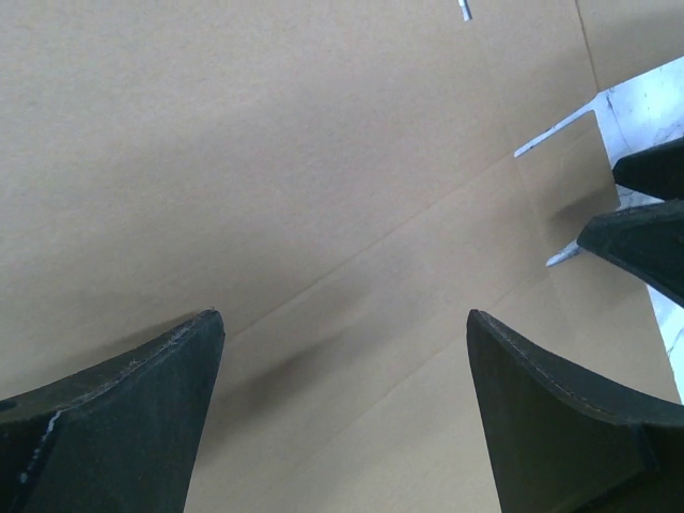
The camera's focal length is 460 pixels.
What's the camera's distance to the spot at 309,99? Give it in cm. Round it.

17 cm or so.

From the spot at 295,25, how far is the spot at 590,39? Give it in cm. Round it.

Roughly 16 cm in a straight line.

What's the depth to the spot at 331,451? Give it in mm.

Roughly 184 mm.

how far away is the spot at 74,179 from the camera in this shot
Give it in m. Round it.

Maybe 0.14 m.

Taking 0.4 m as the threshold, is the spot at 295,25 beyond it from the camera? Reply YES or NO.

NO.

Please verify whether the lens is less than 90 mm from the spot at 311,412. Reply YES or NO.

NO.

